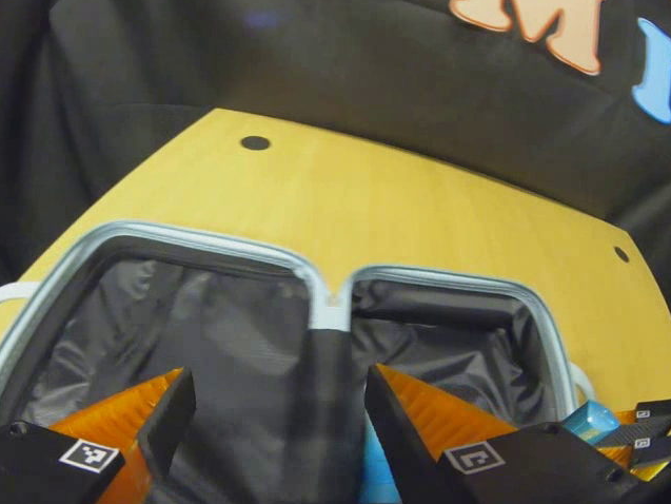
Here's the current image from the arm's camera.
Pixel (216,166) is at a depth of 48 centimetres.
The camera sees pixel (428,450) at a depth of 8 centimetres.
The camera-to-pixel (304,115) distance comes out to 60 centimetres.
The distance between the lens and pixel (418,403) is 11 centimetres.
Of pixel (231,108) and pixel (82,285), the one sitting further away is pixel (231,108).
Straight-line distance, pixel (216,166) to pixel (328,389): 41 centimetres.
